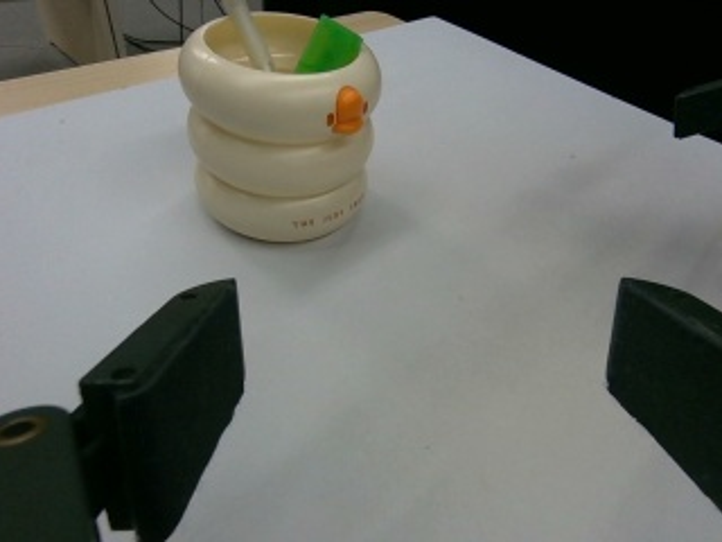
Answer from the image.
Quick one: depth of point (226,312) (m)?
0.09 m

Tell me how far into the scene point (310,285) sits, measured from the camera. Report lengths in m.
0.27 m

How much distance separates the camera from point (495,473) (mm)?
204 mm

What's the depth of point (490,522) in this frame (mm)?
190 mm

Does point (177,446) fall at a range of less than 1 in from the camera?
No

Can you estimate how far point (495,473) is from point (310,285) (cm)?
13 cm

